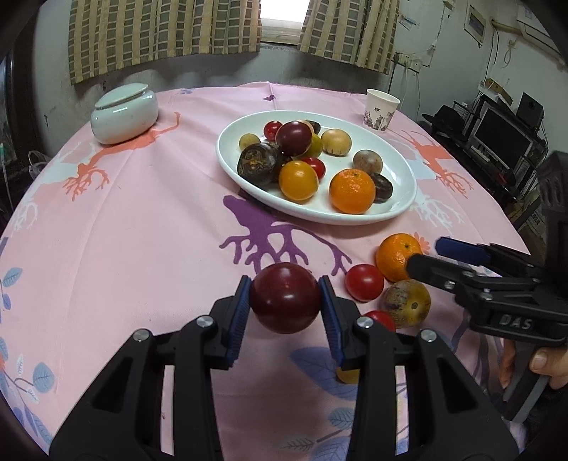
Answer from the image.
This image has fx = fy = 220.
**Question:** need width of the dark red plum
Use a full sentence.
**Answer:** A gripper closing on the dark red plum needs an opening of about 35 mm.

**Question:** Depth-wise, the worktop or the dark red plum: which comes first? Use a full sentence.
**Answer:** When the worktop and the dark red plum are compared by distance to the camera, the closer is the dark red plum.

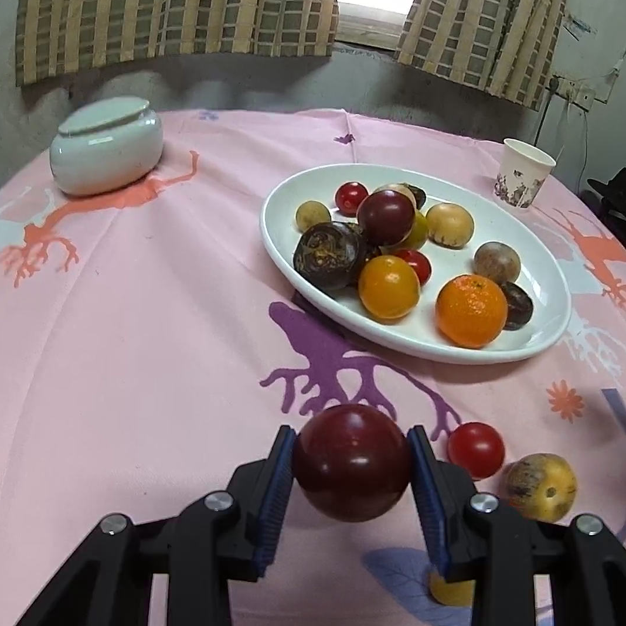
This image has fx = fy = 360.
**Question:** need width of the yellow-orange fruit at <388, 287>
Use a full sentence.
**Answer:** A gripper closing on the yellow-orange fruit at <388, 287> needs an opening of about 37 mm.

**Question:** Depth-wise, the dark wrinkled fruit at <328, 255> or the dark red plum: which comes first? Use a full sentence.
**Answer:** When the dark wrinkled fruit at <328, 255> and the dark red plum are compared by distance to the camera, the closer is the dark red plum.

